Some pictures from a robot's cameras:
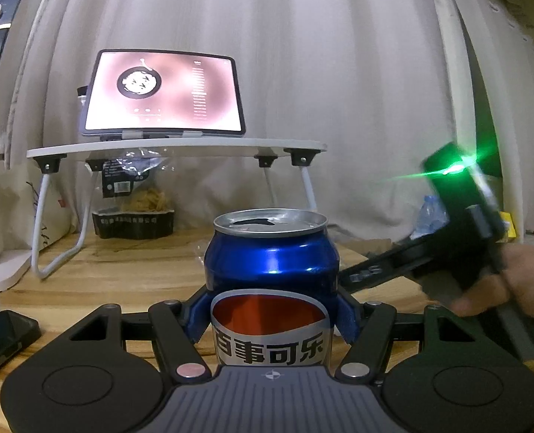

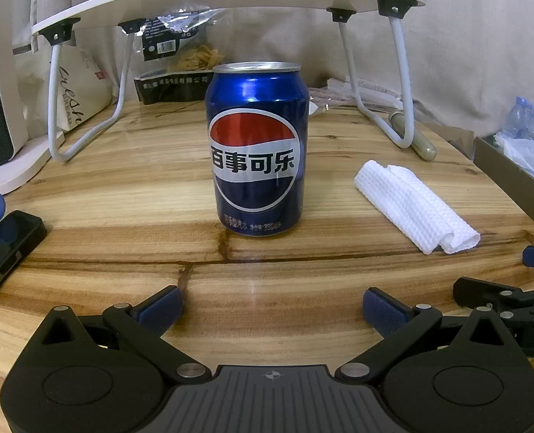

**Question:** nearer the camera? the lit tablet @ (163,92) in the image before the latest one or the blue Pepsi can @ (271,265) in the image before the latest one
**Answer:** Should be the blue Pepsi can.

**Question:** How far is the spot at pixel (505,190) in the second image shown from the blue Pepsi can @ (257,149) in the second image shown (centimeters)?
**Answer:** Somewhere around 62.8 cm.

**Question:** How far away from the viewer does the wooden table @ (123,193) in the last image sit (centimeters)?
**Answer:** Roughly 25.0 cm from the viewpoint.

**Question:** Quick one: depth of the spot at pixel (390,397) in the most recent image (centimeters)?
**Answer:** That's 4.6 cm.

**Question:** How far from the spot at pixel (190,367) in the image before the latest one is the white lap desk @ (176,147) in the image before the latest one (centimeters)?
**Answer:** About 34.9 cm.

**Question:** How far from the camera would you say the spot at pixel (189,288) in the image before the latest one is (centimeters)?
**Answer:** Estimated at 37.1 cm.

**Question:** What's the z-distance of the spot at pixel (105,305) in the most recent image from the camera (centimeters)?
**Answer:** Estimated at 14.7 cm.

